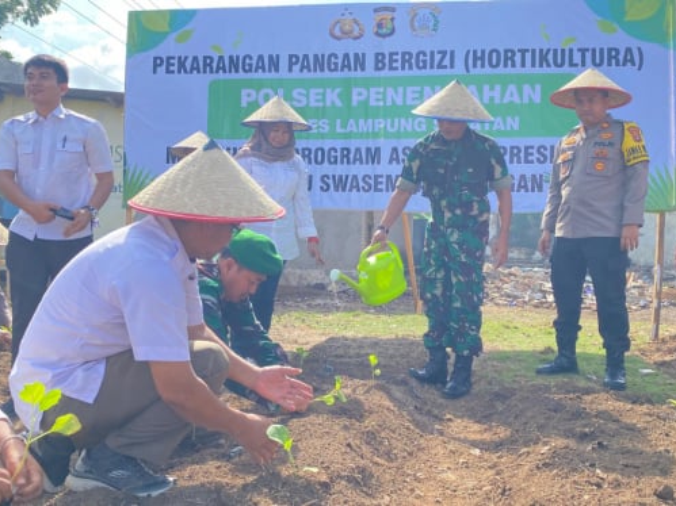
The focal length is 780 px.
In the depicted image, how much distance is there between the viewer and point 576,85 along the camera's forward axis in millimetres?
4872

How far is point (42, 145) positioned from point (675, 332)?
6409 mm

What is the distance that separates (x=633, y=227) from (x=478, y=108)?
3.95 feet

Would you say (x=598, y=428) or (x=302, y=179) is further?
(x=302, y=179)

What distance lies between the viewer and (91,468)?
2.73m

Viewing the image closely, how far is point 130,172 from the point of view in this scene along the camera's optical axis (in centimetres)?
827

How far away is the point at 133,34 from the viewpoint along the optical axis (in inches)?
330

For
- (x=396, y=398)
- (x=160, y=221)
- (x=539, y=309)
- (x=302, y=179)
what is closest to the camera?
(x=160, y=221)

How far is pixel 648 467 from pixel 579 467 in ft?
0.96

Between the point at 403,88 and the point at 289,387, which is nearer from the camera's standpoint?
the point at 289,387

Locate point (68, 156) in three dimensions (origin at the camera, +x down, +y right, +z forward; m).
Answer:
(-0.56, -1.56, 4.53)

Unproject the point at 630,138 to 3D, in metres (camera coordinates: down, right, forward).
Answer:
(-0.71, 1.83, 4.81)

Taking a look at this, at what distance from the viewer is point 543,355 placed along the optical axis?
20.3 feet

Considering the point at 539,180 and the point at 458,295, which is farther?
the point at 539,180

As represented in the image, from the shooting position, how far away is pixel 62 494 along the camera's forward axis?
8.85 feet

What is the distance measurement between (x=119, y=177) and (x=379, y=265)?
7.64 meters

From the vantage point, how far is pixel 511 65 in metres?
7.46

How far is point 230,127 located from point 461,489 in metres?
5.68

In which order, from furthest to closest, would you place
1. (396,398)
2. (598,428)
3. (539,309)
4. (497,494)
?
1. (539,309)
2. (396,398)
3. (598,428)
4. (497,494)

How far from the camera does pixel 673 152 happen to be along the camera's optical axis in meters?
6.87

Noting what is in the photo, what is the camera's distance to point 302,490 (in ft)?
9.17

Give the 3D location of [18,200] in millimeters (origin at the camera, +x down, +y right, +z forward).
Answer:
(-291, -1780, 4366)

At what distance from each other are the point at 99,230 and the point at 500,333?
6850mm
